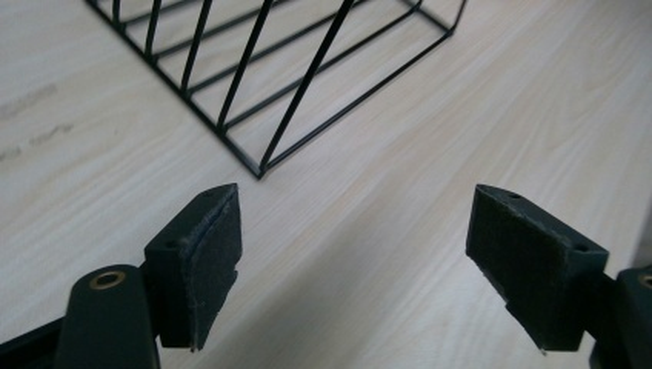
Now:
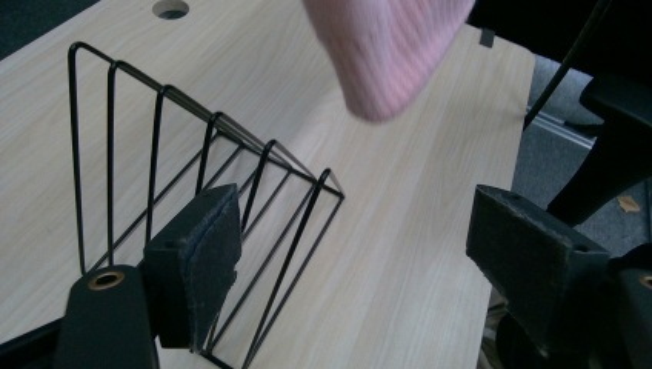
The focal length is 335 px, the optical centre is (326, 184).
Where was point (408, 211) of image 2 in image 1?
[534, 81]
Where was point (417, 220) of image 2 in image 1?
[545, 95]
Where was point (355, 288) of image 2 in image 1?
[447, 137]
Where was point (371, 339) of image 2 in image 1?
[458, 202]
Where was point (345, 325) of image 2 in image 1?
[423, 173]
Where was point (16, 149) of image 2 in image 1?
out of view
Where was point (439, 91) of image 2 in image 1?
out of view
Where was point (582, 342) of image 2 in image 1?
on the gripper
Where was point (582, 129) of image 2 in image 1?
out of view
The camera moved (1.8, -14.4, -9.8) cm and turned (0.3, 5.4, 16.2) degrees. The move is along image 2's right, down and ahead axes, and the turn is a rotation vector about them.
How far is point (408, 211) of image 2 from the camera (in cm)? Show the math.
Same point in image 1: (534, 81)
Lens distortion: small
Corrected for the turn = (534, 81) rotated by (-0.3, -5.4, -16.2) degrees = (458, 41)
Disparity in y = 41 - 211 = -170 px
Pixels from centre = 41 - 184 = -143 px
Depth = (focal length * move down - pixels from centre * move ahead) / disparity = (335 * (-14.4) - (-143) * (-9.8)) / (-170) = (-4824 - 1401.4) / (-170) = -6225.4 / (-170) = 36.6 cm
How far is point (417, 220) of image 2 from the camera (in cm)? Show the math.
Same point in image 1: (545, 95)
Lens distortion: small
Corrected for the turn = (545, 95) rotated by (-0.3, -5.4, -16.2) degrees = (472, 51)
Disparity in y = 51 - 220 = -169 px
Pixels from centre = 51 - 184 = -133 px
Depth = (focal length * move down - pixels from centre * move ahead) / disparity = (335 * (-14.4) - (-133) * (-9.8)) / (-169) = (-4824 - 1303.4) / (-169) = -6127.4 / (-169) = 36.3 cm
